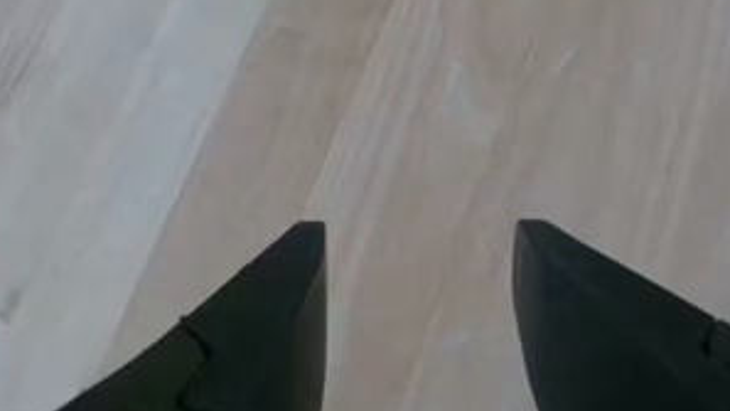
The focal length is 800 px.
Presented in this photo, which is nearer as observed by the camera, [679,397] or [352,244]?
[679,397]

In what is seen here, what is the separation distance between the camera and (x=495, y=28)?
20.1cm

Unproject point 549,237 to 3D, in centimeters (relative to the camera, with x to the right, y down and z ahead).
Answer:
(2.3, 0.4, 10.1)

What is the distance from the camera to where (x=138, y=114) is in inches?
10.26

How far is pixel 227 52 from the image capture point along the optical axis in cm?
24.9

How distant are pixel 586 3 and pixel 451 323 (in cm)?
8.3

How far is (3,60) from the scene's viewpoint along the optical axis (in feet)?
1.036

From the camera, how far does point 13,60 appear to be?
1.025ft

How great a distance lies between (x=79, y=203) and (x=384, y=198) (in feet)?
0.375

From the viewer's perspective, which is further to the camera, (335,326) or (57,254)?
(57,254)

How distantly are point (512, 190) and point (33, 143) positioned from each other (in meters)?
0.185

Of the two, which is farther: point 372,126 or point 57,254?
point 57,254

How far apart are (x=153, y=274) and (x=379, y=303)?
3.00 inches

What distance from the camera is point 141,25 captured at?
0.277 m

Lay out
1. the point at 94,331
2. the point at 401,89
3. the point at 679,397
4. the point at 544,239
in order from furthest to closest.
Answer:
the point at 94,331
the point at 401,89
the point at 544,239
the point at 679,397

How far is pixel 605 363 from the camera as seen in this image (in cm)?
7.9

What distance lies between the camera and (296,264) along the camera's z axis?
3.58 inches

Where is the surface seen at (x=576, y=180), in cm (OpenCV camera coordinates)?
(4.6, -0.6, 17.6)

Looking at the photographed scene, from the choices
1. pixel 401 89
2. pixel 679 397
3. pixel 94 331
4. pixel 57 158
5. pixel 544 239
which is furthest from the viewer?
pixel 57 158

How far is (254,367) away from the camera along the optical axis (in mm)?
67

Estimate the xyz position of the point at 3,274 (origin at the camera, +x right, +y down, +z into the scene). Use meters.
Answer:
(-0.121, 0.023, 0.266)

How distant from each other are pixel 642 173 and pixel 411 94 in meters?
0.064
